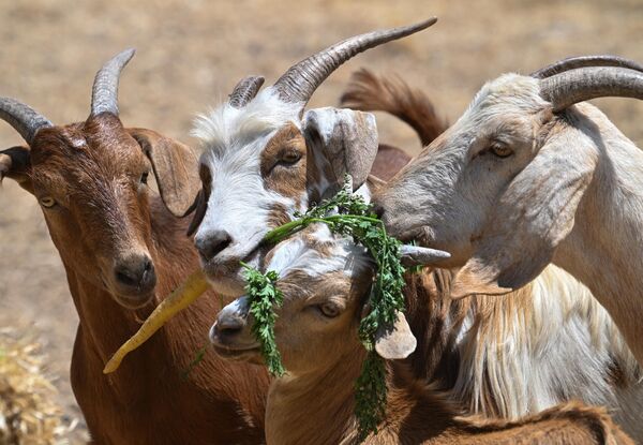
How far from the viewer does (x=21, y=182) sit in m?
12.4

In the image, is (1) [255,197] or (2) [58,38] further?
(2) [58,38]

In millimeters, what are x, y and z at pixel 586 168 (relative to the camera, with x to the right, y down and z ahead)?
(1025, -207, 9398)

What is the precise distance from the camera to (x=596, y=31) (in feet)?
94.7

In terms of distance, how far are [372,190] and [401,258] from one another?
2.01m

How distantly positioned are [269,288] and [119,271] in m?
2.28

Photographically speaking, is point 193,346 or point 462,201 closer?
point 462,201

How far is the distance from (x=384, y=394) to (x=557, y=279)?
7.51 ft

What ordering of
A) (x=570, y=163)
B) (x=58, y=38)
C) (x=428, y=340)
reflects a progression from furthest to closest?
(x=58, y=38)
(x=428, y=340)
(x=570, y=163)

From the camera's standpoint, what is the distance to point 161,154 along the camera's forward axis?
1210 centimetres

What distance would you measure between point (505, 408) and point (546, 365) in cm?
33

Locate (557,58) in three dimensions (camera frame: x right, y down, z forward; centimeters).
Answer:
(265, -184, 2733)

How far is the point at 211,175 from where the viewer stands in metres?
10.9

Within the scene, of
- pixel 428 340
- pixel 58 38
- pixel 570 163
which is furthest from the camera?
pixel 58 38

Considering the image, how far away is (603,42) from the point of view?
2811cm

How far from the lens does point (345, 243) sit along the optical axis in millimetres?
9602

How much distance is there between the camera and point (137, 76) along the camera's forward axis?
2775 centimetres

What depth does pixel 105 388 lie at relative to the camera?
1250 cm

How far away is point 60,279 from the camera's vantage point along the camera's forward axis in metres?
19.9

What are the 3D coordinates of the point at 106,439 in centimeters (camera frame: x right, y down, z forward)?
(-113, 114, 1276)

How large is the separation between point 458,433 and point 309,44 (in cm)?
1982

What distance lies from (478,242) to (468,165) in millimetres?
336
